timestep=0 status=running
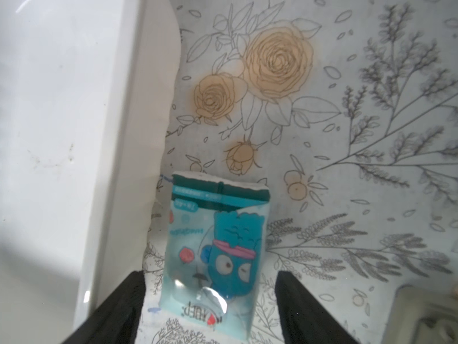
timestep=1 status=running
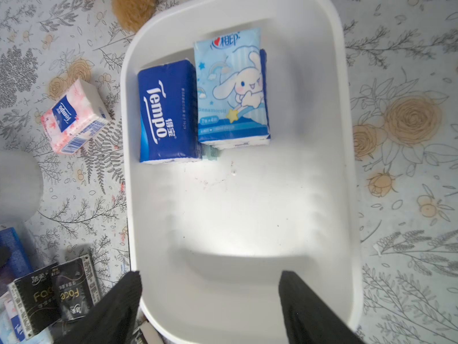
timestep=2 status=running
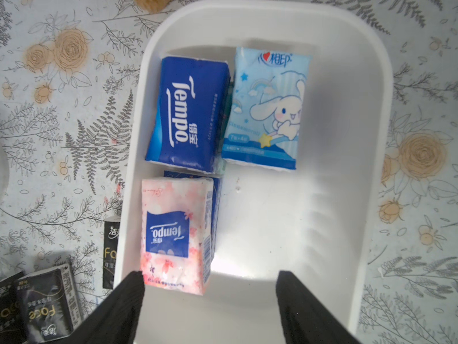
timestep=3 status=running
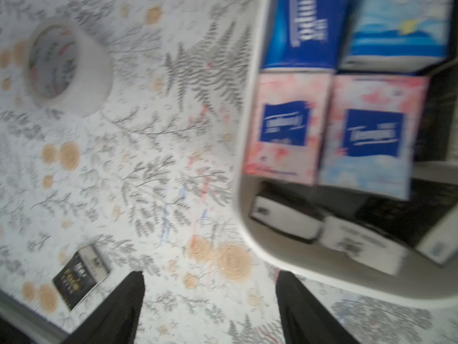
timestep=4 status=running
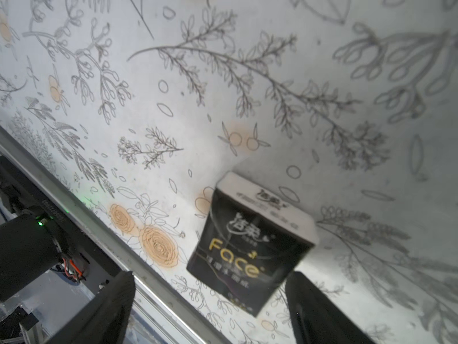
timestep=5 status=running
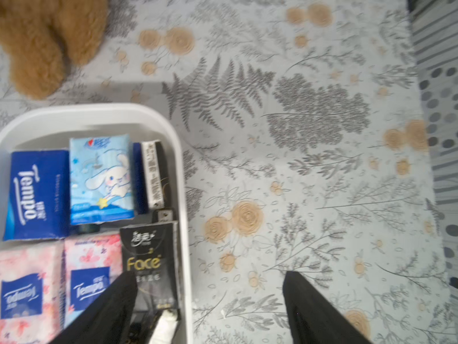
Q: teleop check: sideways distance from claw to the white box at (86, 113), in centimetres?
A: Looks like 11.4 cm to the left.
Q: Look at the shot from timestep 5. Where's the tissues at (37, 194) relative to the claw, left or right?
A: left
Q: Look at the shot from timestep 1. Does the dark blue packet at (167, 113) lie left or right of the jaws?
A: Should be left.
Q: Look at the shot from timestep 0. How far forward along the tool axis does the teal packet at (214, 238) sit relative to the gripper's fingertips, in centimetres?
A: I'd say 1.0 cm.
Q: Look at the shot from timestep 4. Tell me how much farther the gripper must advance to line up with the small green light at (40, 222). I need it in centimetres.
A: Around 9.3 cm to go.
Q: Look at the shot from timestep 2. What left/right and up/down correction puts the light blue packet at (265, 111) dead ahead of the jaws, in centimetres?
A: Shift 3.5 cm to the right and 6.5 cm up.
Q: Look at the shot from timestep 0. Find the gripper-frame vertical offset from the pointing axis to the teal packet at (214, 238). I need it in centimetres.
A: 1.7 cm up.
